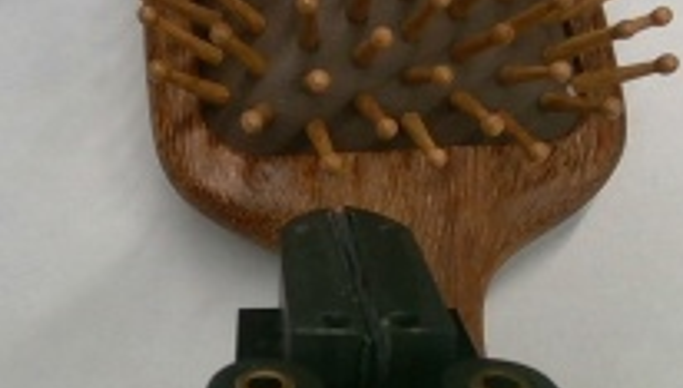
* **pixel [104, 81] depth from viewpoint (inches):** 5.2
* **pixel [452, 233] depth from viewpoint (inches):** 4.2
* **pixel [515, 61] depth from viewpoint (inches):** 4.5
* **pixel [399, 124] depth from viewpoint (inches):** 4.3
